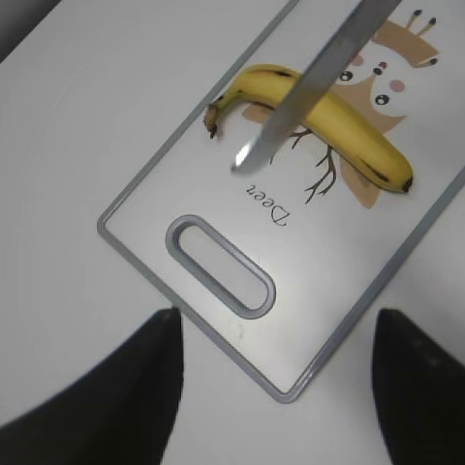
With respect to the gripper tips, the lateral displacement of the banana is 0.7 cm left.
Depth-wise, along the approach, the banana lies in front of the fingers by 30.8 cm.
